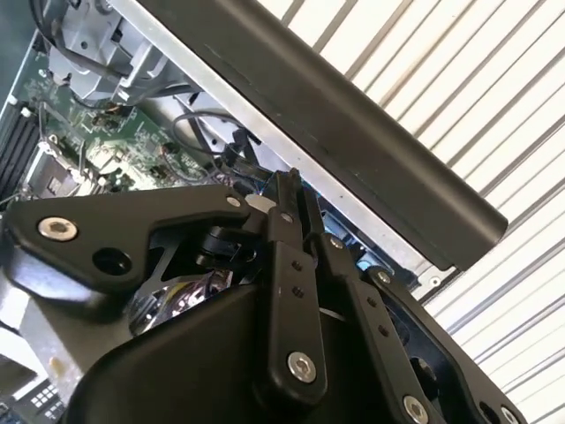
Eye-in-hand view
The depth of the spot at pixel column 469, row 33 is 0.277 m.
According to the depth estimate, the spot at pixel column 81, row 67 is 0.276 m from the camera.
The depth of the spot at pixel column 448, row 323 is 0.340 m.
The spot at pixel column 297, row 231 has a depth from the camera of 0.119 m.
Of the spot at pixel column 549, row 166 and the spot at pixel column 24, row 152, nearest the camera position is the spot at pixel column 549, row 166.
